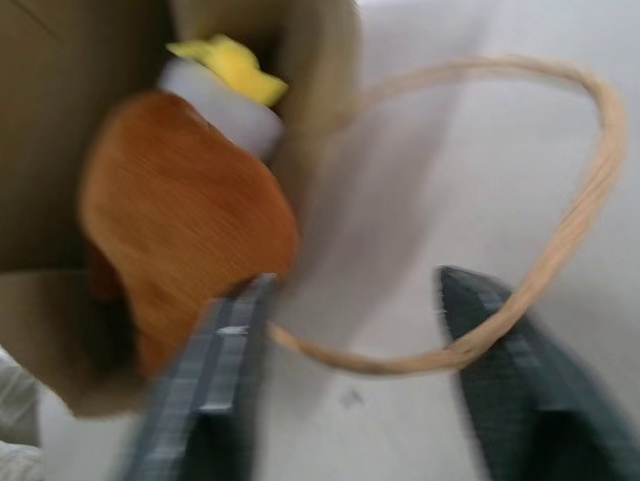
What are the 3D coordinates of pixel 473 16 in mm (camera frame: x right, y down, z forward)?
(67, -98, 180)

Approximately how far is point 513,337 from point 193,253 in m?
0.10

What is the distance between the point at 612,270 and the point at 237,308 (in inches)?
3.68

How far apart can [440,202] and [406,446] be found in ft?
0.28

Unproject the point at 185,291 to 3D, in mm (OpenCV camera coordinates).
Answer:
(-45, 17, 138)

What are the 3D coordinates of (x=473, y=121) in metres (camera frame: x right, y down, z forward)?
(0.060, -0.046, 0.161)

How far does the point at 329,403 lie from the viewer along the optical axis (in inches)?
5.80

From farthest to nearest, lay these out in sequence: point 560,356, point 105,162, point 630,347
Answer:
point 105,162
point 630,347
point 560,356

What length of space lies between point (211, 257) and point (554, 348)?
10.2 centimetres

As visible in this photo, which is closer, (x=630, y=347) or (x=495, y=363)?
(x=495, y=363)

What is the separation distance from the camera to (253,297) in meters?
0.09

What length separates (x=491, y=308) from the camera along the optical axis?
0.07 metres

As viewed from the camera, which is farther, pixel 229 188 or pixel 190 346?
pixel 229 188

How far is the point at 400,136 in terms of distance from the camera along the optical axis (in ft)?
0.59

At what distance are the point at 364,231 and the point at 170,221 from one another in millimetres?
77

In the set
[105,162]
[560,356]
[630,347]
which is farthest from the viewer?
[105,162]

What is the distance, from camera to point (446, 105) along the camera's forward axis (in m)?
0.17

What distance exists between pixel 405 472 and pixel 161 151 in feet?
0.42

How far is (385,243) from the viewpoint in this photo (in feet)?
0.54

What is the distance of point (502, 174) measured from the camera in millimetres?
144

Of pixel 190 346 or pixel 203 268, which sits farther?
pixel 203 268

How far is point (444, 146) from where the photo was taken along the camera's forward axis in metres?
0.17

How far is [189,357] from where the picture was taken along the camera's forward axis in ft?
0.22
